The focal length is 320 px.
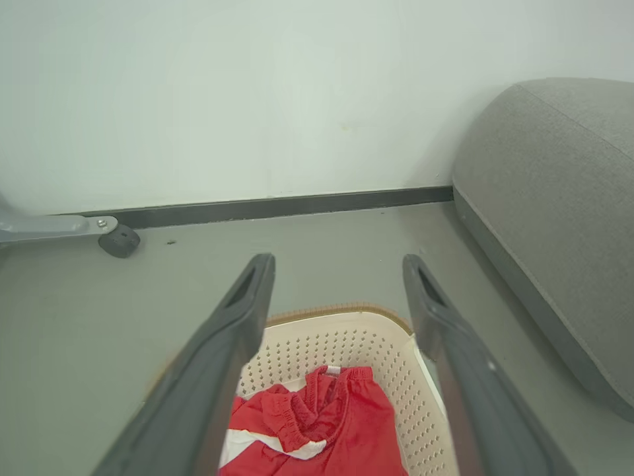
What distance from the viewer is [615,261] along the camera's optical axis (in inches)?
14.00

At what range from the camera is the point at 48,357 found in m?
0.457

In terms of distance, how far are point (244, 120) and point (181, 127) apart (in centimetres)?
10.0

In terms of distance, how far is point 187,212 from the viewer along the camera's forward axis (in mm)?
644

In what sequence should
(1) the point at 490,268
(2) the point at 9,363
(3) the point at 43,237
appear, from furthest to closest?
(1) the point at 490,268 > (3) the point at 43,237 > (2) the point at 9,363

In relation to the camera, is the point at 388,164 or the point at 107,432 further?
the point at 388,164

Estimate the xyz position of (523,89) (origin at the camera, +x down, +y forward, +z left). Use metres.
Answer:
(-0.248, 0.512, -0.343)

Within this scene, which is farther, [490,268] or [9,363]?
[490,268]

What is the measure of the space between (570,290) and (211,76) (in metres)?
0.601

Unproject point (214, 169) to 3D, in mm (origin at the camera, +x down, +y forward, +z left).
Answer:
(-124, 596, 184)

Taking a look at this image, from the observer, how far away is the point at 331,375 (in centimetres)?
44.0

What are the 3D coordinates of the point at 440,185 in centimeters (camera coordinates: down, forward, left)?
(-12.4, 74.4, -29.3)

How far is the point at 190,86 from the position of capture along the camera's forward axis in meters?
0.495

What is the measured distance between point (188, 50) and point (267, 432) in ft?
1.706

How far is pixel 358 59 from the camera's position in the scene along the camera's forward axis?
51.7 centimetres

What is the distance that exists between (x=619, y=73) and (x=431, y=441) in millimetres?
804

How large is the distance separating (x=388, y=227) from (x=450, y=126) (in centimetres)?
23.9

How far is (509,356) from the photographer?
19.69 inches

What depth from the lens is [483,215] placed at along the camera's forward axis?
0.566 m

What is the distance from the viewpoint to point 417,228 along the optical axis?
0.708 metres

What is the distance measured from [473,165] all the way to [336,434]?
0.506m

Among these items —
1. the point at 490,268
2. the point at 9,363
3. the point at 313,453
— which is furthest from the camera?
the point at 490,268

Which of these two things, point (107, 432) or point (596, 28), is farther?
point (596, 28)
